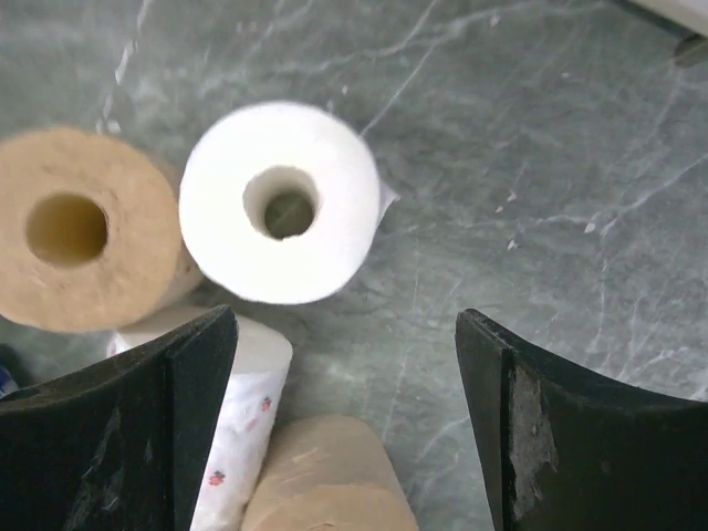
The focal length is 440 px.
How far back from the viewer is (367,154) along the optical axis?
235 mm

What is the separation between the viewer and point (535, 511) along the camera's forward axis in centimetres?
8.1

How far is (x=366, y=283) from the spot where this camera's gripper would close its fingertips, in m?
0.205

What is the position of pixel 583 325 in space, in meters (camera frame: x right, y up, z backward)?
(0.196, -0.056, -0.383)

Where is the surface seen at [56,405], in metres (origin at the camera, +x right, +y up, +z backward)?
(-0.047, -0.022, -0.066)

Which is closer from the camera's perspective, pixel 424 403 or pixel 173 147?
pixel 173 147

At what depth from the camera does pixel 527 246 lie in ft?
1.222

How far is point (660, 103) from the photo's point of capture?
0.385 m

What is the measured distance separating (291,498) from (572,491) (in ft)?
0.714

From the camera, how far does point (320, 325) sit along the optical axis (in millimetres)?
351

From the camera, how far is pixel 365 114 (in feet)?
1.147

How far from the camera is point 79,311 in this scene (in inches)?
8.93

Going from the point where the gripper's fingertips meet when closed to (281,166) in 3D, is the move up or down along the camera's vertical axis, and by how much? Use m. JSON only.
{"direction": "up", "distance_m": 0.068}

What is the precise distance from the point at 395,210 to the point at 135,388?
28.8cm

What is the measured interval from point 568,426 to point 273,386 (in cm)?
21.8

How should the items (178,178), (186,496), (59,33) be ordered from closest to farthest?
1. (186,496)
2. (178,178)
3. (59,33)

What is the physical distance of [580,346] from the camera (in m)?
0.383

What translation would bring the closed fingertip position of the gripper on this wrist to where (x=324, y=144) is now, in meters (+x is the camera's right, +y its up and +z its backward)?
(-0.017, 0.080, -0.083)

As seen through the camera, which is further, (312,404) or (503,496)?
(312,404)

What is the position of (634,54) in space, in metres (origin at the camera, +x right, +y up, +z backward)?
(0.240, 0.183, -0.379)

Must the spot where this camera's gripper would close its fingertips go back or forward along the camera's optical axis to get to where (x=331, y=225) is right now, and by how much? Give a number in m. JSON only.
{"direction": "forward", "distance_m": 0.085}

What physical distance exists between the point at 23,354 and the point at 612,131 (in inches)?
20.16

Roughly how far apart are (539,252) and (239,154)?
0.266m

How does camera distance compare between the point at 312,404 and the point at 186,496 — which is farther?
the point at 312,404

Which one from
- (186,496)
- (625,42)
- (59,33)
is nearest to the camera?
(186,496)

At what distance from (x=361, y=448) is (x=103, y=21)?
365 mm

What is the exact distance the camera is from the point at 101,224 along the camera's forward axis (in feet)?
0.850
